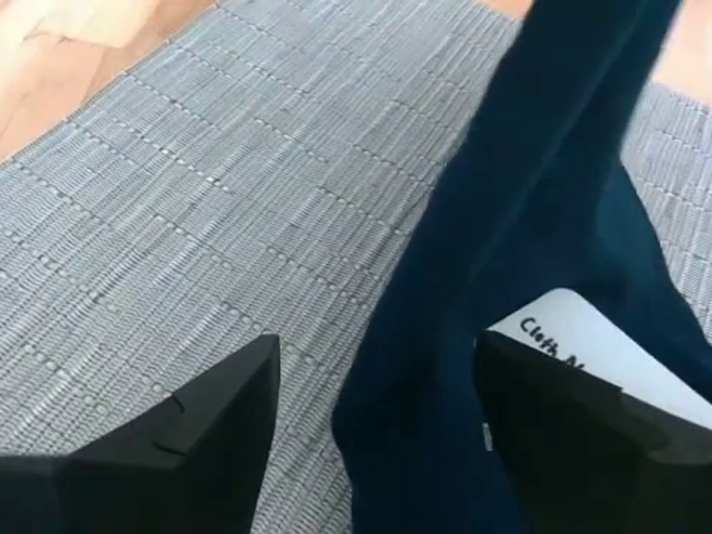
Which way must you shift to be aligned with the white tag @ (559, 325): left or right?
right
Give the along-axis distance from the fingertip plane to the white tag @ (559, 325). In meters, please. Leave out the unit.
0.031
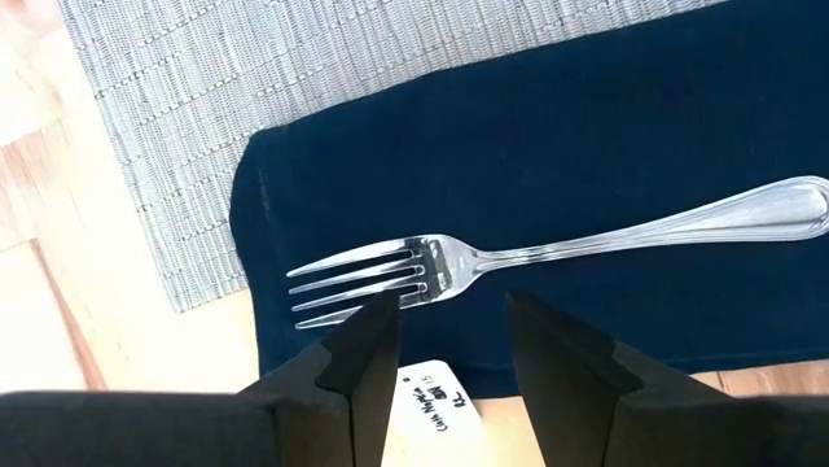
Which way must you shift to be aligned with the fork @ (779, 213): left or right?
right
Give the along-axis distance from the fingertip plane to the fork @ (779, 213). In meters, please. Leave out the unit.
0.047
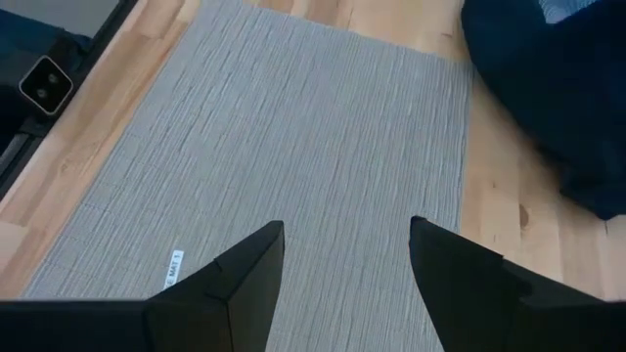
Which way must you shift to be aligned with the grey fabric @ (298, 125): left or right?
left
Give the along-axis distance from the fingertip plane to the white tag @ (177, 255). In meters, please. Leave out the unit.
0.146
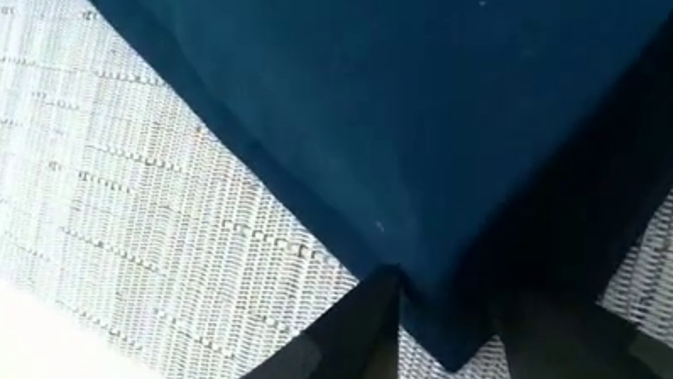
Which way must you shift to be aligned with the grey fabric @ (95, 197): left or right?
left
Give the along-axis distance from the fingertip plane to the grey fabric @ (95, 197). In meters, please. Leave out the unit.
0.059
